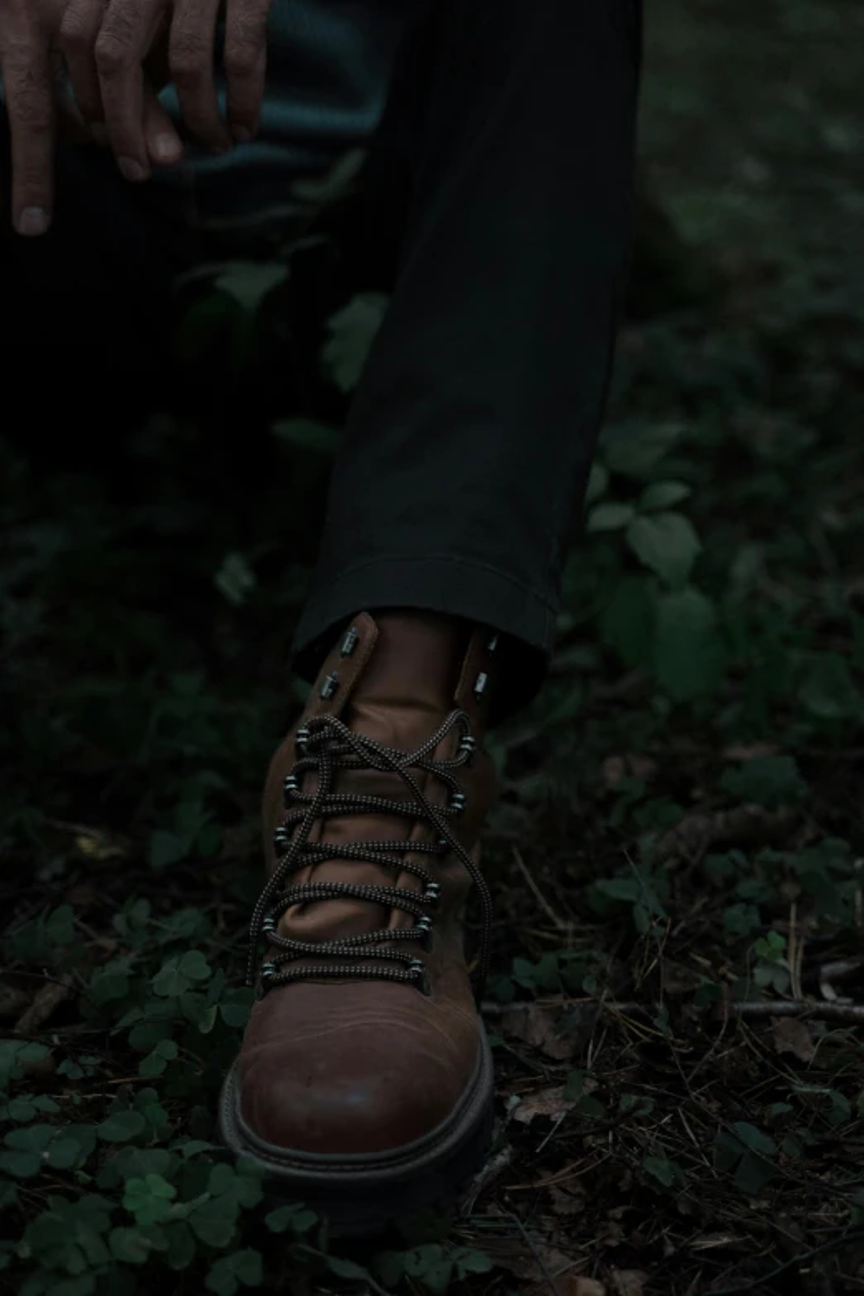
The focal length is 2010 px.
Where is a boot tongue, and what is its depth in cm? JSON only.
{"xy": [396, 725], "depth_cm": 98.2}
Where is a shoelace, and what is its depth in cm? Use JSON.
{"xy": [303, 853], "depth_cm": 95.8}
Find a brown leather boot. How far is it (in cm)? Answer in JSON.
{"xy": [374, 934], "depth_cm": 92.7}
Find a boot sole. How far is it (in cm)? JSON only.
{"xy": [374, 1172], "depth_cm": 85.2}
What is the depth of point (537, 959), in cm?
104.8
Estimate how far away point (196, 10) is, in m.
1.004
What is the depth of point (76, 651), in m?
1.348
